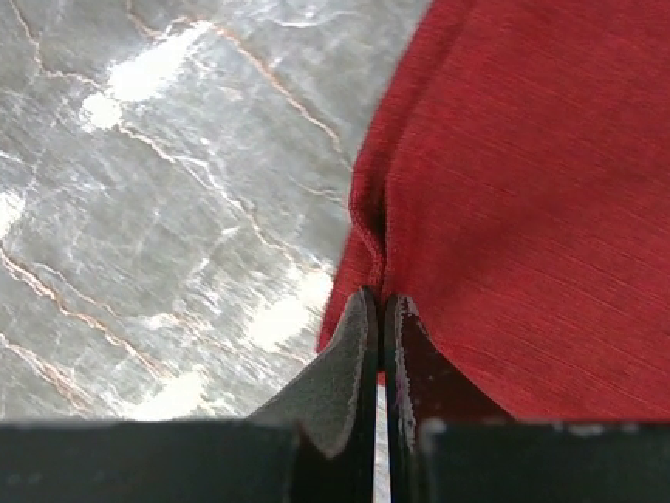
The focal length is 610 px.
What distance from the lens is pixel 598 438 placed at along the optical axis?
0.109ft

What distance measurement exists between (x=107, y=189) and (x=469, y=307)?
0.104 m

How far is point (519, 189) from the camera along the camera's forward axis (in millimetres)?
150

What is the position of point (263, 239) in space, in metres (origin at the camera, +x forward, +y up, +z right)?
(0.170, 0.004, -0.019)

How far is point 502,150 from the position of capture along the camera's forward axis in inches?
5.80

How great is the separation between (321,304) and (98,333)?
69mm

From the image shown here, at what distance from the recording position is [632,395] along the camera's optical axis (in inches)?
6.60

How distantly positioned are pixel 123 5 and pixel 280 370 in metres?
0.108

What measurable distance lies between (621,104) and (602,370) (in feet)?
0.244

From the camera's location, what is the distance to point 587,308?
6.26 inches

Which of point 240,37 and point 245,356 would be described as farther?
point 245,356

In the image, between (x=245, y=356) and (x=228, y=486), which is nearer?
(x=228, y=486)

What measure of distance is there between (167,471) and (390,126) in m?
0.126

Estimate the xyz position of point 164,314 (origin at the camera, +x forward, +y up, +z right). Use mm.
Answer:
(183, -18, -49)

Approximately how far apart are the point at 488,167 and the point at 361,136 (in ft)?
0.109

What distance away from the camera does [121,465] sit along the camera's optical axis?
0.115 feet

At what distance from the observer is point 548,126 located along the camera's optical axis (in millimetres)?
144

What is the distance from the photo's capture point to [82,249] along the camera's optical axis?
0.178m

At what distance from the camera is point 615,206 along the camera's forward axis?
149 millimetres

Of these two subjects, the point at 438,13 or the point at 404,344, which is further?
the point at 438,13

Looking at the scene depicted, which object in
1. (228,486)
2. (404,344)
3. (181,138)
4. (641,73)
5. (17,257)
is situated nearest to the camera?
(228,486)

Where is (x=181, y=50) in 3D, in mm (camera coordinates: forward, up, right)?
(152, 50, -38)

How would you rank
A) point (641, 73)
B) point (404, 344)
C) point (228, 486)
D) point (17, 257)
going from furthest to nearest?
point (17, 257), point (641, 73), point (404, 344), point (228, 486)
